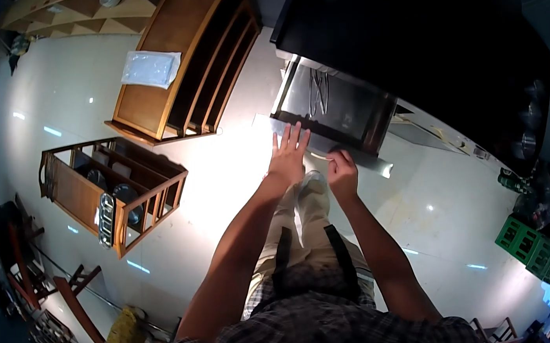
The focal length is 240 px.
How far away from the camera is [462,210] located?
1.424 meters

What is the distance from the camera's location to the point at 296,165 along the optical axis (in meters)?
0.548

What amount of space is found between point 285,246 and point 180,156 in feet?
3.645

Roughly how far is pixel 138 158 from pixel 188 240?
0.642m

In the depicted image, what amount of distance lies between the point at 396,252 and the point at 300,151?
0.315 metres

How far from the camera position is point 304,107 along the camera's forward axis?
27.66 inches

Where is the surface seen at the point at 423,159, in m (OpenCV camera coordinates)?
(0.937, -0.090, 1.317)

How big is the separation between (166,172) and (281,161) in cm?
98.3

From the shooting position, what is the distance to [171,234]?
5.020ft

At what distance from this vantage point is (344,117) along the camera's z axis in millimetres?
699

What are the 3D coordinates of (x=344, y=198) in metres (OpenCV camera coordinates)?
(0.156, 0.060, 0.524)

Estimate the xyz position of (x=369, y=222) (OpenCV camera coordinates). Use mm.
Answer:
(201, 107, 474)

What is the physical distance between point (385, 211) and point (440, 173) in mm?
504

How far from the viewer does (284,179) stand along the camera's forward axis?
524 mm

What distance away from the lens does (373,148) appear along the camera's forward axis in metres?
0.702

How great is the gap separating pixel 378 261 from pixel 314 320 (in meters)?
0.228

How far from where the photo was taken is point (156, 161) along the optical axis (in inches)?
53.85

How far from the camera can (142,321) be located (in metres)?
1.657
